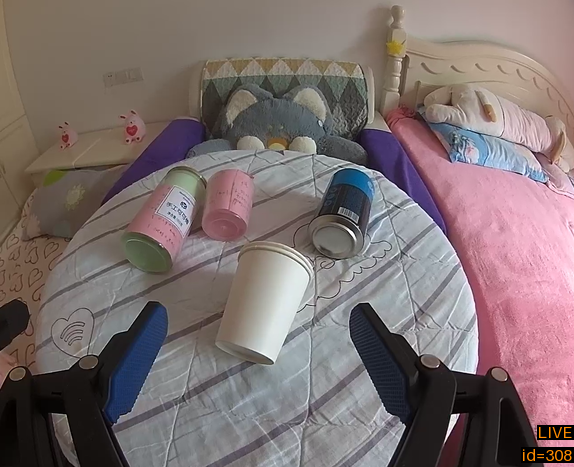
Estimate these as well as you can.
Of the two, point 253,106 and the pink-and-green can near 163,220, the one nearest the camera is the pink-and-green can near 163,220.
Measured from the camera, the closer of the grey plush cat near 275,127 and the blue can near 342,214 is the blue can.
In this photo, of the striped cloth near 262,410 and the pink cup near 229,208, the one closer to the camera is the striped cloth.
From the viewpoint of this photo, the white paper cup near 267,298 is 9 inches away.
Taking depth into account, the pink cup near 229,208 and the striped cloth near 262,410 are 8 inches apart.
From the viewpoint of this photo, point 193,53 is 40 inches away.
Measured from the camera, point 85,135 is 48 inches away.
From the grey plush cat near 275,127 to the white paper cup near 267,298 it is 31 inches.
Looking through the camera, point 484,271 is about 20 inches away.
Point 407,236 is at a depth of 14 inches.
